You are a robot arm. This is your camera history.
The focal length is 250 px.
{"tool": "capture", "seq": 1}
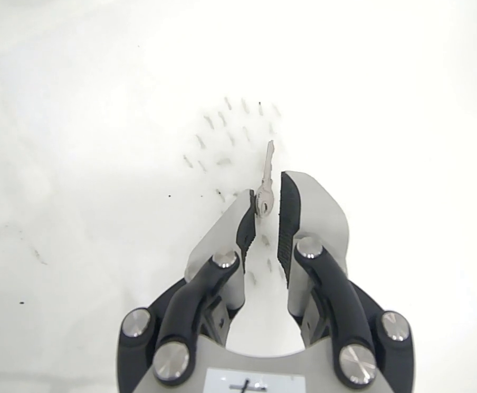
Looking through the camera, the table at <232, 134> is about 13.4 centimetres away.
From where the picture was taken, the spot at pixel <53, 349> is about 13.7 centimetres away.
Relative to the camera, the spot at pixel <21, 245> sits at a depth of 13.0 centimetres.
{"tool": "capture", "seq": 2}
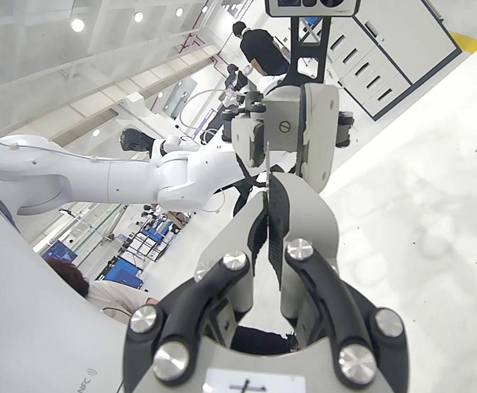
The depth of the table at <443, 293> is 20.9 centimetres.
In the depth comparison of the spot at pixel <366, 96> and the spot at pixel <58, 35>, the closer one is the spot at pixel <366, 96>.
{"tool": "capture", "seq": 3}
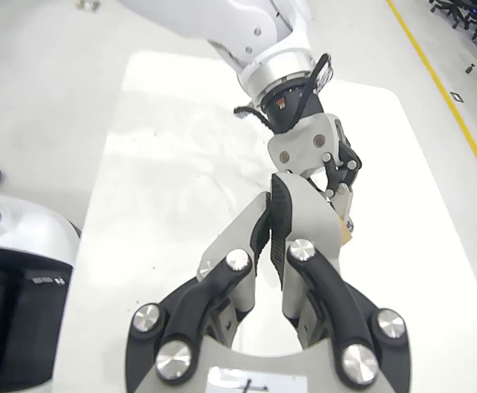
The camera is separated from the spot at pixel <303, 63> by 22.6 centimetres.
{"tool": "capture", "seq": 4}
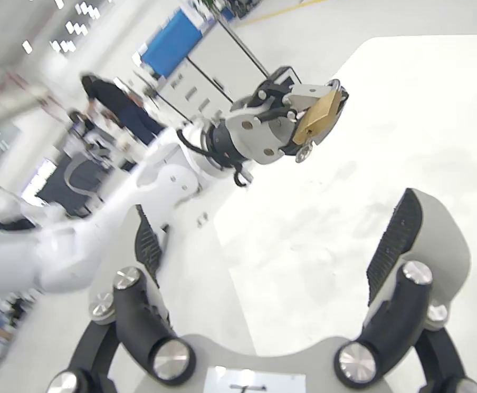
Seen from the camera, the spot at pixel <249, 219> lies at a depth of 55.1 centimetres.
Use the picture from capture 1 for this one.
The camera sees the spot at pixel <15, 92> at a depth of 12.2 centimetres.
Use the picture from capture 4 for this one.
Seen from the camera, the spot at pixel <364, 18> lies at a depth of 204.8 centimetres.
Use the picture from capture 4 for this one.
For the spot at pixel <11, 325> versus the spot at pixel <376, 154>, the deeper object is the spot at pixel <11, 325>.
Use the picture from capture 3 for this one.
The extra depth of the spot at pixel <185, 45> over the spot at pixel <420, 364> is 134.4 centimetres.
